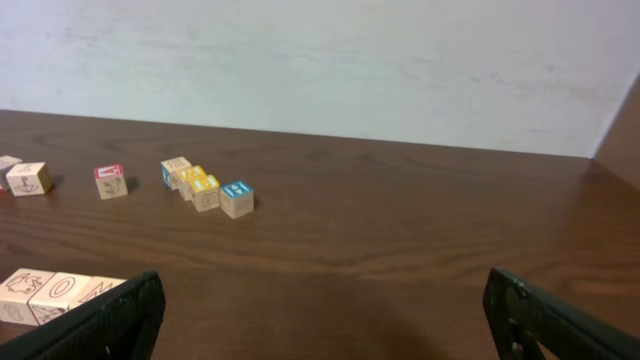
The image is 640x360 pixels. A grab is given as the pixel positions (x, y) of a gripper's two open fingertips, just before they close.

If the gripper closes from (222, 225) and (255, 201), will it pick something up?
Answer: No

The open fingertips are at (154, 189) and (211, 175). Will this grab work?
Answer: Yes

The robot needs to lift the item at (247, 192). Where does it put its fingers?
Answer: [[148, 186], [221, 183]]

